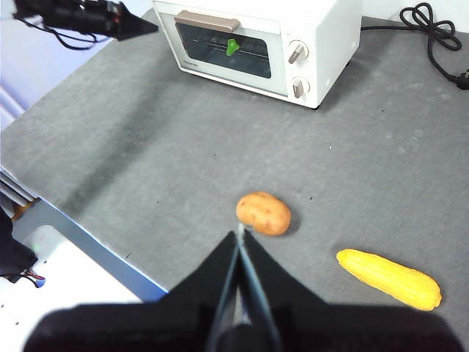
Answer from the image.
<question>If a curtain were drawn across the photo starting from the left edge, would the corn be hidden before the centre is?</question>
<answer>no</answer>
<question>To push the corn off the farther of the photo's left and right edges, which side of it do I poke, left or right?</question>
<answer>right</answer>
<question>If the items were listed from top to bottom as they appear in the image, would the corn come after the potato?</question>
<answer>yes</answer>
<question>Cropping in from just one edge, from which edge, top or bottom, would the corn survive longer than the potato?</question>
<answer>top</answer>
